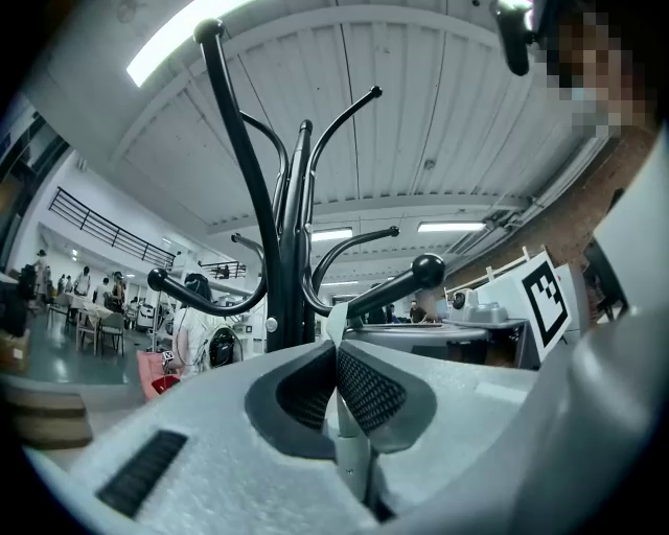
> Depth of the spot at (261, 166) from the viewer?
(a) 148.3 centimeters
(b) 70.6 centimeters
a
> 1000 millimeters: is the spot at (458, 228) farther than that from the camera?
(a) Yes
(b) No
a
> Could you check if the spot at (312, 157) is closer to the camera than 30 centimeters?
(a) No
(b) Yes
b
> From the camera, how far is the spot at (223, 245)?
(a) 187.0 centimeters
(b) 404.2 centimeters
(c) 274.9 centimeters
c
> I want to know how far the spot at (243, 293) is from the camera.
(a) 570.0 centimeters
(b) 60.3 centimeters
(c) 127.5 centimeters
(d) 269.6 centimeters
d
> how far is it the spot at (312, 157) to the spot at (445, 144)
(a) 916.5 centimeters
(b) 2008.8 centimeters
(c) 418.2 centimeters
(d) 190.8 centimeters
d
